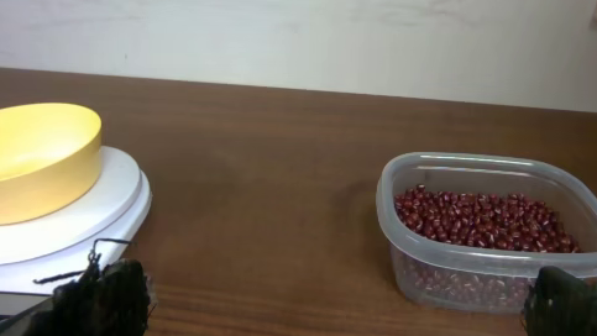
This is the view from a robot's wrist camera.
How should I move, left or right, to get my gripper in line with the scale near (4, 255)? left
For alignment with the bowl near (20, 136), is a rightward move of the end effector required? (yes/no) No
Determine if the end effector, advanced 0.5 m along its pointing direction, would still be short of the bowl near (20, 136). (yes/no) No
What is the depth gap between the gripper fingertips and the scale near (4, 255), along the approach direction only, in meters? Leave out the unit. 0.139
